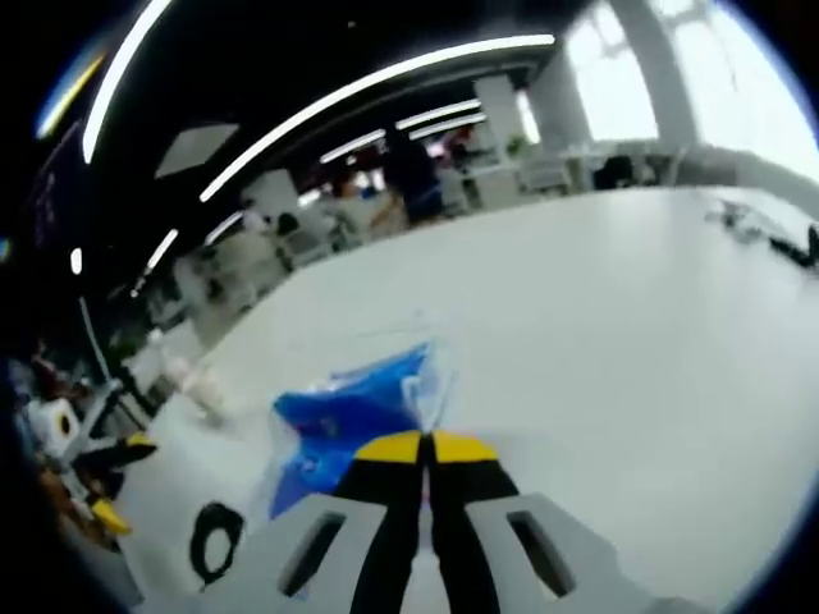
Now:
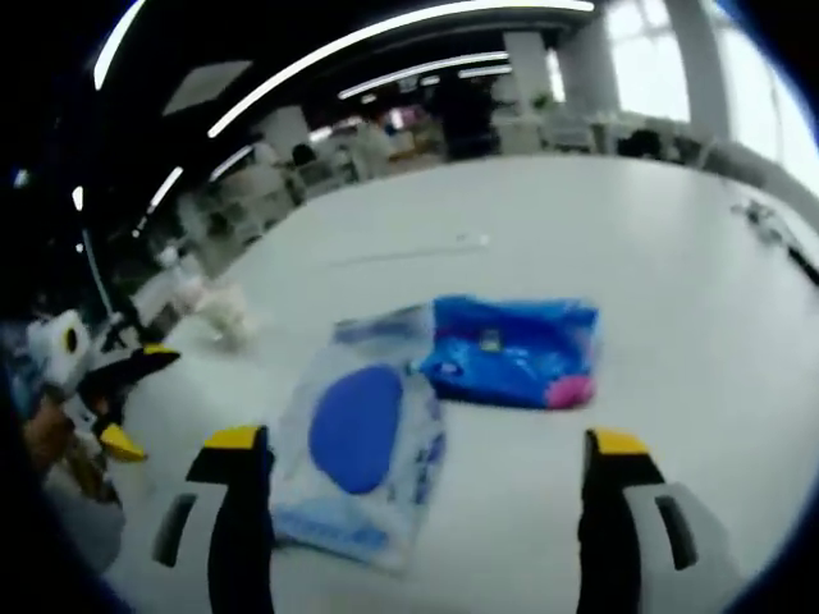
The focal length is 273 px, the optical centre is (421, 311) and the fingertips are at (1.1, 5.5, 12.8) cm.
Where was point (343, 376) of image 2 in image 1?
[293, 456]
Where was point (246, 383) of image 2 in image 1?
[227, 459]
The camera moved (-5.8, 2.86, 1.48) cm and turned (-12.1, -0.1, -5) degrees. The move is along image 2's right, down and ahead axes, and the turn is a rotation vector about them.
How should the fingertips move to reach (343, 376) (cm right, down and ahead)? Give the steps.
Same point in image 1: (293, 456)
Lens distortion: too large to triangulate
Depth by eye ≈ 23.2 cm
Right of the camera ≈ -6.9 cm
Down from the camera ≈ 5.8 cm
From the fingertips = (right, down, depth) − fingertips = (-6.9, 5.8, 23.2) − (1.1, 5.5, 12.8) = (-8.0, 0.3, 10.4) cm
Is that point where the fingertips would close? no
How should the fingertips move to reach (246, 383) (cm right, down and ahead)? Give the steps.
Same point in image 1: (227, 459)
Lens distortion: too large to triangulate
Depth by eye ≈ 27.1 cm
Right of the camera ≈ -21.1 cm
Down from the camera ≈ 8.6 cm
From the fingertips = (right, down, depth) − fingertips = (-21.1, 8.6, 27.1) − (1.1, 5.5, 12.8) = (-22.2, 3.1, 14.3) cm
Is that point where the fingertips would close? no
